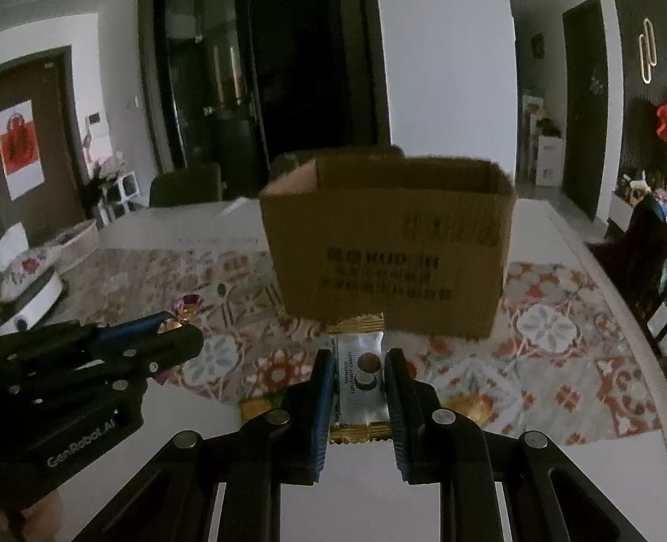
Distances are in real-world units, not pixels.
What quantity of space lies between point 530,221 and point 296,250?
18.06 inches

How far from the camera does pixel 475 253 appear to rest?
0.234 m

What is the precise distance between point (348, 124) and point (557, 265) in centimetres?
139.0

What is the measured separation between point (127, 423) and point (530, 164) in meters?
3.883

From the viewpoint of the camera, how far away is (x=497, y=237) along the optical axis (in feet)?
0.721

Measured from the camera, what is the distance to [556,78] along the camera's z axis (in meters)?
2.282

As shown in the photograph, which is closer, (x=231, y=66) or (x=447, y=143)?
(x=447, y=143)

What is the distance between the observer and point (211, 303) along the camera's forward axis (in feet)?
1.347

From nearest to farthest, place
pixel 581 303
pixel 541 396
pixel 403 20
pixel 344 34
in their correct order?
pixel 541 396 → pixel 581 303 → pixel 403 20 → pixel 344 34

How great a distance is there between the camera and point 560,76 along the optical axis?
7.179 feet

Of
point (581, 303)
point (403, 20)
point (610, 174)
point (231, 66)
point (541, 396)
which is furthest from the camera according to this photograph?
point (610, 174)

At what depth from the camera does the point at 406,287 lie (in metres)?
0.277

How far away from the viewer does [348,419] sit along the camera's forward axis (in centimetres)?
10.2

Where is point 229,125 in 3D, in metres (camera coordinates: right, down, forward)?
(-0.640, -0.873, 1.643)

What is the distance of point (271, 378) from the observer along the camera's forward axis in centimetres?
28.3

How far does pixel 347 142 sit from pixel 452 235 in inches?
58.05

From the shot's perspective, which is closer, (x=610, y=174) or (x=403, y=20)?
(x=403, y=20)

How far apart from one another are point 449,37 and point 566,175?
248.7 centimetres

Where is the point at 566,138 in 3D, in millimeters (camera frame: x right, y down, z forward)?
(2441, -1437, 2366)

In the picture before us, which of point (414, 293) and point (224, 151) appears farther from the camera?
point (224, 151)

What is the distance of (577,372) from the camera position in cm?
21.5

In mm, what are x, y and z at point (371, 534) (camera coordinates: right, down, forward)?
(21, 173, 147)

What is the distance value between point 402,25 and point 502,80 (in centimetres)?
50.3
